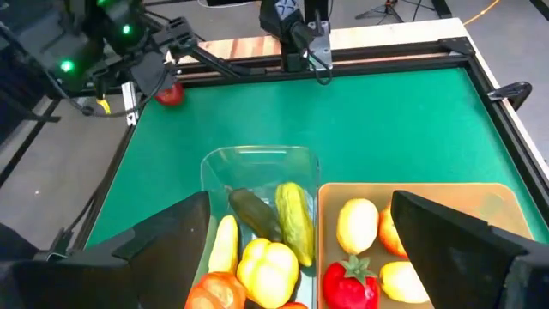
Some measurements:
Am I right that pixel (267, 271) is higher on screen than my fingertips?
No.
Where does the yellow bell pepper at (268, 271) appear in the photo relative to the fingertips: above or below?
Below.
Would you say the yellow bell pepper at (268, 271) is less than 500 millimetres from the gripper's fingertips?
Yes.
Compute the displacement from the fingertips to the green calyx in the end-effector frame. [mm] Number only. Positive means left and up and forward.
(-84, -196, 170)
